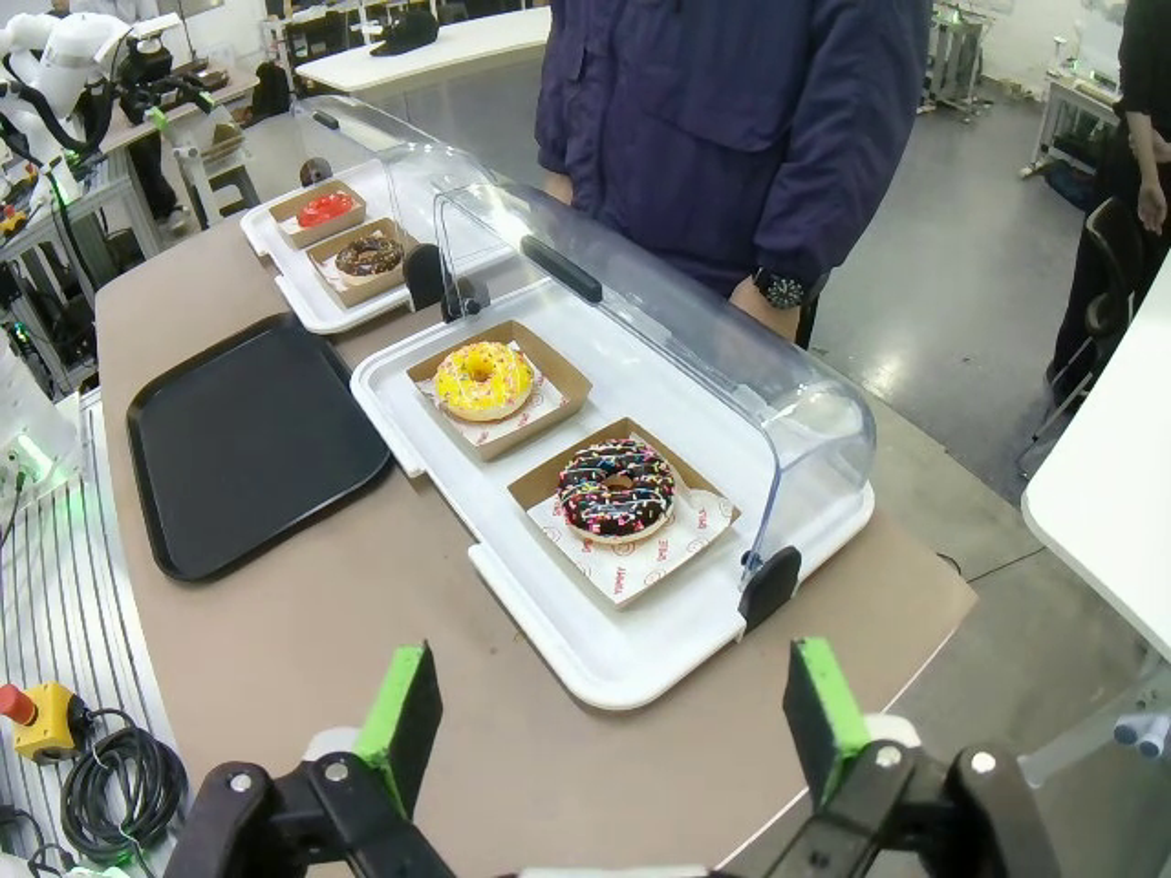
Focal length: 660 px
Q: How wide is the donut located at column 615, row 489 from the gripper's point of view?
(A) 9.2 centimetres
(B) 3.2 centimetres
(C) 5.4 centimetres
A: A
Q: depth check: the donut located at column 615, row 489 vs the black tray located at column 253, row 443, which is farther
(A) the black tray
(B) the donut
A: A
